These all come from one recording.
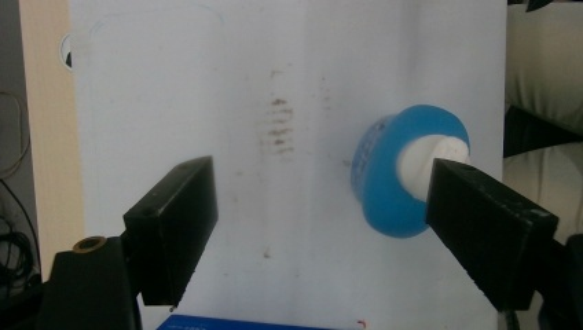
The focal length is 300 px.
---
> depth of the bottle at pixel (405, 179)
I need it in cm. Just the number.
15.2
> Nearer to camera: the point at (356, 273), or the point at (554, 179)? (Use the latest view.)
point at (356, 273)
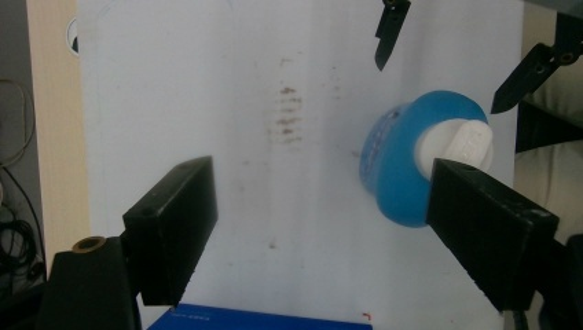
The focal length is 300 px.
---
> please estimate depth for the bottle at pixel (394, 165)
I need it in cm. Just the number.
17.1
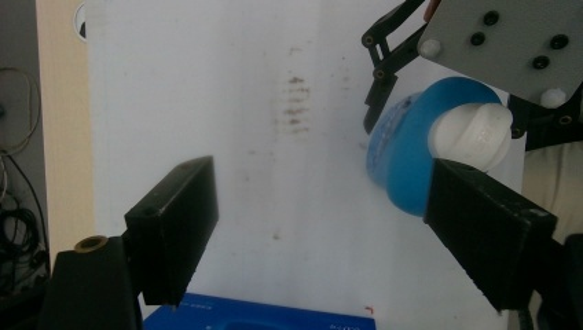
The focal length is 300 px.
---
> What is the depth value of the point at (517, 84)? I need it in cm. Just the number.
11.9
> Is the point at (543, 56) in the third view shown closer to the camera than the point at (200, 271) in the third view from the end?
Yes.
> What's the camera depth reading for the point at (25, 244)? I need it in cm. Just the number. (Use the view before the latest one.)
117.2
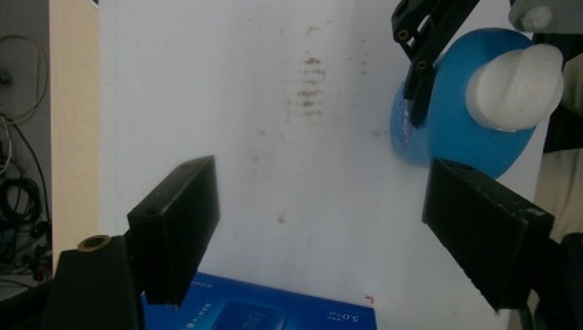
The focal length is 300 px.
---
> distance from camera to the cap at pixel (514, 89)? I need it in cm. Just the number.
11.8
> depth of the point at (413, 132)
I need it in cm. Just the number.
20.6
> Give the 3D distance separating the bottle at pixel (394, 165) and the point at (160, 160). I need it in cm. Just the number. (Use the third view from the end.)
29.7
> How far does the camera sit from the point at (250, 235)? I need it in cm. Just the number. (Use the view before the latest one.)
35.9
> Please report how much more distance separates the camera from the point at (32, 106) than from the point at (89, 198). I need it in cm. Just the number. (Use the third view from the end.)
73.0
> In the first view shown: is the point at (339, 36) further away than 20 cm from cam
Yes.
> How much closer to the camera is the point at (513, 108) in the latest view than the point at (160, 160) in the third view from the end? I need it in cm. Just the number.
24.7
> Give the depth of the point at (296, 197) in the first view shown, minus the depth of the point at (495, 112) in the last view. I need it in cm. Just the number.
22.1
